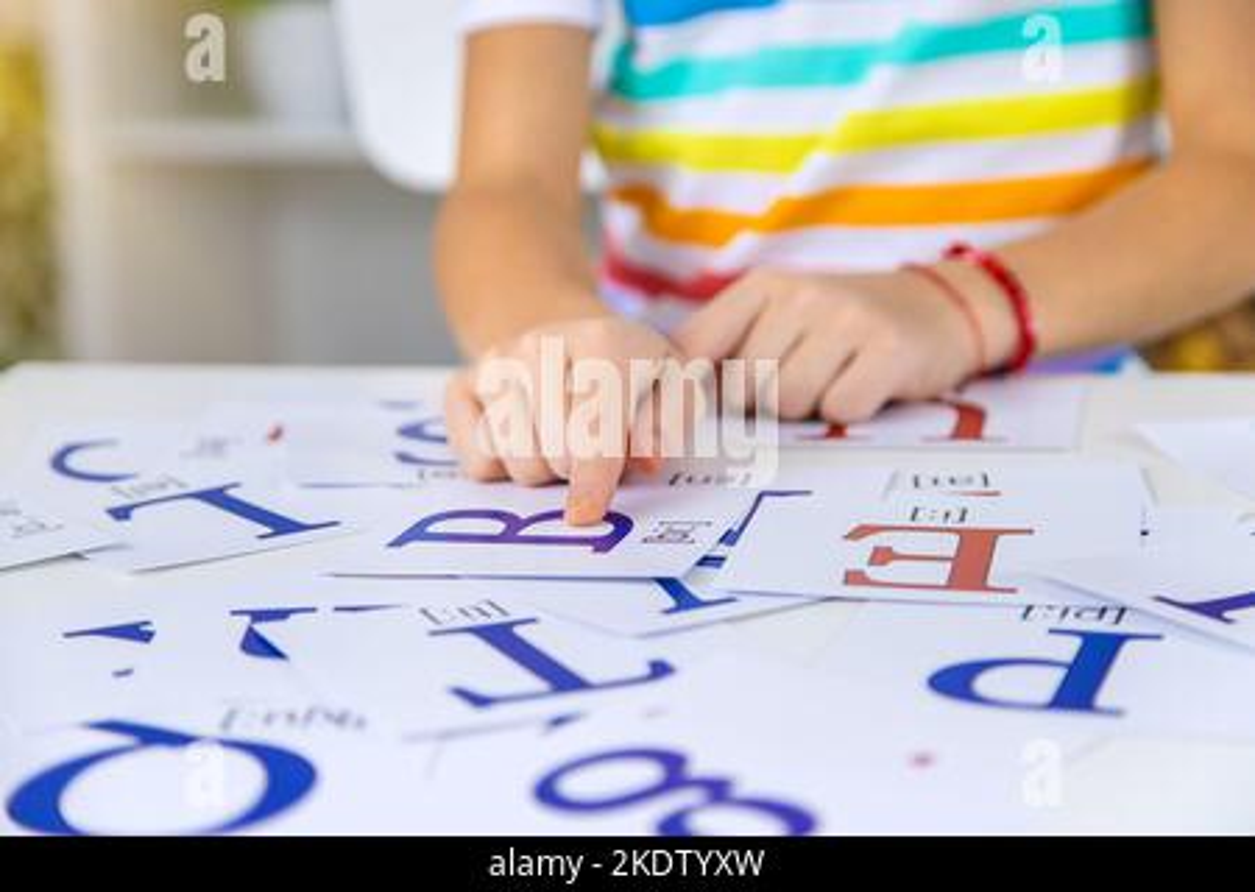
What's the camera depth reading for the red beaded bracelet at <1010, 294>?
Looks like 93.8 cm.
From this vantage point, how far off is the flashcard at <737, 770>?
It's roughly 61.2 cm from the lens.
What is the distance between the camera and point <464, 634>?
Approximately 67.7 cm.
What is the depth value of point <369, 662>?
66.2 cm.
